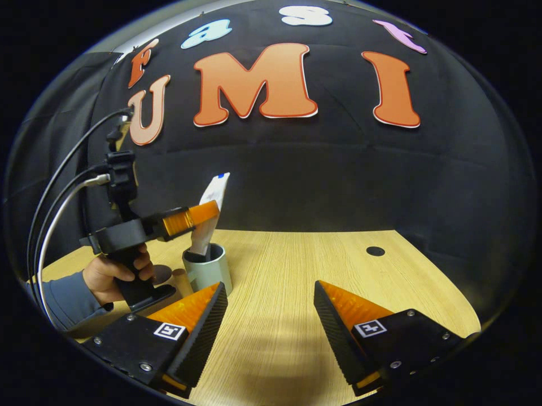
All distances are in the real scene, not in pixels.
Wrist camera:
direct distance the point at (396,308)–the point at (288,234) = 38.1cm
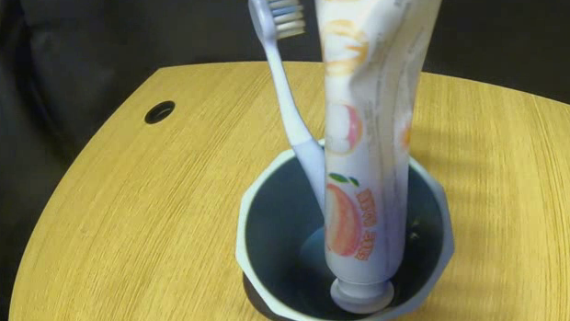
direct distance the point at (382,254)–the point at (210,293) = 20.6cm
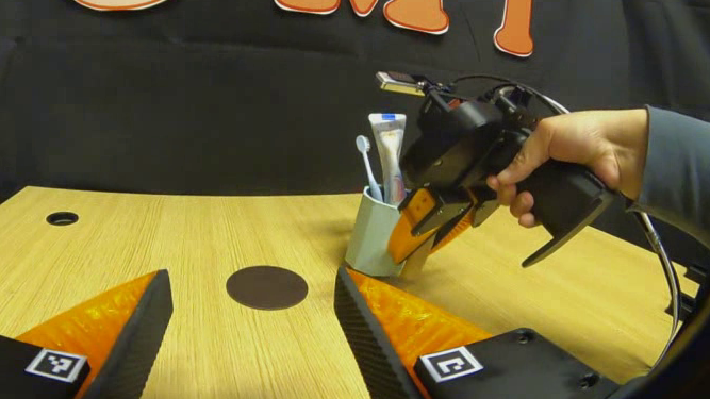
direct distance the point at (28,59)–the point at (201,326) = 61.7cm
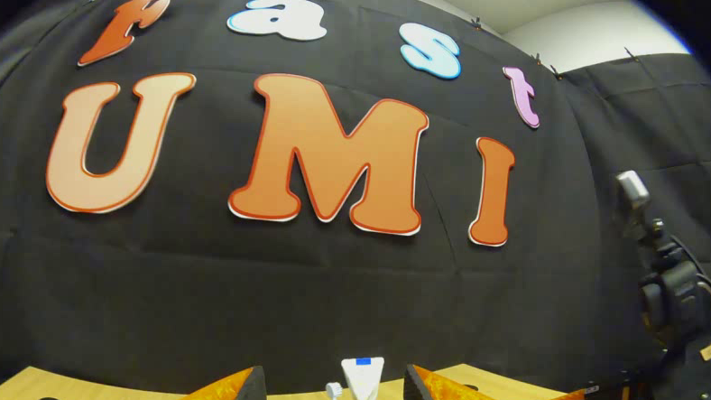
direct distance the point at (223,92)–the point at (365,161) = 32.2cm
